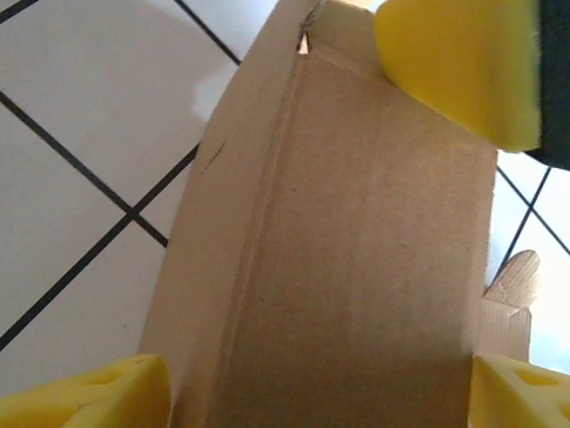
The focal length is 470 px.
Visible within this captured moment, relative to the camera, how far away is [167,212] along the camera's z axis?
0.744 feet

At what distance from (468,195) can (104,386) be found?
7.7 cm

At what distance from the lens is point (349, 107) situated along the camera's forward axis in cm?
8.9

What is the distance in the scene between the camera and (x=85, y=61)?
22.2 cm

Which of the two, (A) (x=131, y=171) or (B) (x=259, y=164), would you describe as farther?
(A) (x=131, y=171)

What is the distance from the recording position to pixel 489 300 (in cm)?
30.3

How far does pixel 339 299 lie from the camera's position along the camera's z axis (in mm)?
82

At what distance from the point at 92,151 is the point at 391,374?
18.2 cm

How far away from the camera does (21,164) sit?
0.20m

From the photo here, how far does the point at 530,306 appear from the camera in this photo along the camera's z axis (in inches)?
12.57

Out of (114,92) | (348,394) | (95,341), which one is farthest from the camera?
(114,92)

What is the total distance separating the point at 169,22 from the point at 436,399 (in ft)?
0.74

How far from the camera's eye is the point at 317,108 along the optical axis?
8.8 centimetres

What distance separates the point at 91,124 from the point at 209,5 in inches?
3.72

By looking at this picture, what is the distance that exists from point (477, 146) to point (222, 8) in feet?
0.67

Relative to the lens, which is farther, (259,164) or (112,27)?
(112,27)

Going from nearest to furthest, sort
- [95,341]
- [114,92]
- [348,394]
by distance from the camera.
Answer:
[348,394]
[95,341]
[114,92]

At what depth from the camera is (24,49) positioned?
8.35 inches

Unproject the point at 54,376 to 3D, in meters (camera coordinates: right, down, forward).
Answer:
(-0.095, 0.067, 0.196)

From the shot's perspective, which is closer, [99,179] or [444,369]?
[444,369]

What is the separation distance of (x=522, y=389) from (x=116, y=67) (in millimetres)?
220

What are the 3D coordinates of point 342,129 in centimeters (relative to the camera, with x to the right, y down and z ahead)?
(1.1, -1.6, 8.8)

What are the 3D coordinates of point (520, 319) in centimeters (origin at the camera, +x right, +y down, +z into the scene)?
(16.3, 7.3, 31.3)
